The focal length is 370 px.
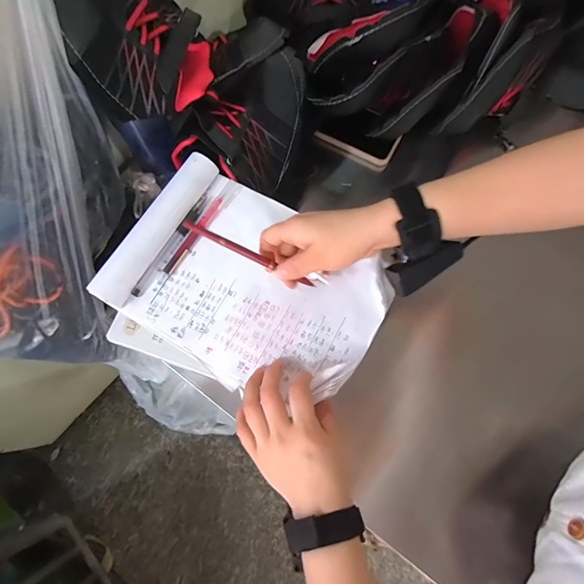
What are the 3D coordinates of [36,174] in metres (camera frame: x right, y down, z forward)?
(-0.232, -0.107, 0.341)

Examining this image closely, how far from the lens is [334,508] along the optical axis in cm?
31.2

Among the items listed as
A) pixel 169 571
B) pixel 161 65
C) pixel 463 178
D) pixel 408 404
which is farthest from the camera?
pixel 169 571

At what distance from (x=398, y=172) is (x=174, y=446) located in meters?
1.03

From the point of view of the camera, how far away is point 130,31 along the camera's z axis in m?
0.35

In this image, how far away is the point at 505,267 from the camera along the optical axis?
65.8cm

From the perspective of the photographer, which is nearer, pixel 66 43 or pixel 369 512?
pixel 66 43

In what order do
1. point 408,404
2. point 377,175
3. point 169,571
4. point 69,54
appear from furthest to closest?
point 169,571 → point 408,404 → point 377,175 → point 69,54

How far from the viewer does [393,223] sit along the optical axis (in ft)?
1.03

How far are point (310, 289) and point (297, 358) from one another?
0.243 feet

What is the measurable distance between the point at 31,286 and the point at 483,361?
678mm

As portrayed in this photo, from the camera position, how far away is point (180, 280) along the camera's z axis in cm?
40.9

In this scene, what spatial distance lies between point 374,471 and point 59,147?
0.64 m

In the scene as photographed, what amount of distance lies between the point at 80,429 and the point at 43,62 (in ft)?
3.73

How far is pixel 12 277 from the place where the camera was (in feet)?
1.24

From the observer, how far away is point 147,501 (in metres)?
1.11

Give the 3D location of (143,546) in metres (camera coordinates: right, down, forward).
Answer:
(-0.439, 0.755, 1.109)

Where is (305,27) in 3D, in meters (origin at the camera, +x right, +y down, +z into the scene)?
(0.019, -0.364, 0.515)

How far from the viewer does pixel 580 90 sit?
22.70 inches

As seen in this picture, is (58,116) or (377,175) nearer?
(58,116)

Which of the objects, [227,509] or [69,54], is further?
[227,509]

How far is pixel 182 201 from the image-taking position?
0.42 metres

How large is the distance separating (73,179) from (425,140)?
478mm
